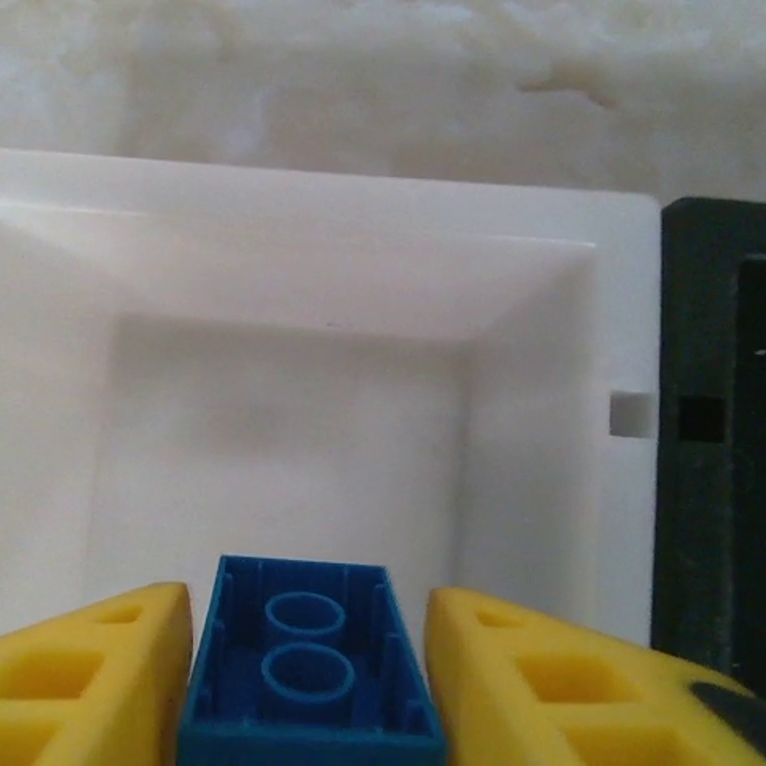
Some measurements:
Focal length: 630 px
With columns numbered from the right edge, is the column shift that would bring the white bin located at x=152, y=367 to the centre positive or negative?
Negative
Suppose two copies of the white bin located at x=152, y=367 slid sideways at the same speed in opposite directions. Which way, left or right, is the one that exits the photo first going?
Left
